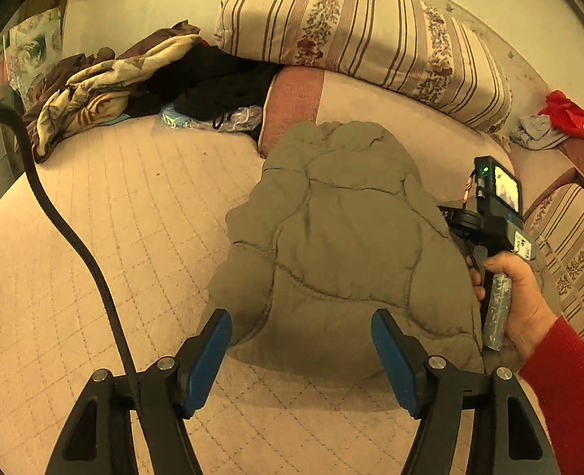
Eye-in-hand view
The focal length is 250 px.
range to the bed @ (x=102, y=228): 25.7 centimeters.
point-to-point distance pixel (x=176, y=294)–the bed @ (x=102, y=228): 15.3 centimeters.
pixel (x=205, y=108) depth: 47.2 centimeters.
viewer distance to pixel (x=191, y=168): 38.2 centimeters.
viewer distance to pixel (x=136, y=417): 13.3 centimeters.
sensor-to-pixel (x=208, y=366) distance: 7.9 centimeters.
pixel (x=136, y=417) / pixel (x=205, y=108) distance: 55.1 centimeters.
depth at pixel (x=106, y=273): 21.9 centimeters.
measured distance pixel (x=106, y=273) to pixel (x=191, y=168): 22.8 centimeters.
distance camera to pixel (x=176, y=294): 23.0 centimeters.
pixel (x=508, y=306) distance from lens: 17.9 centimeters.
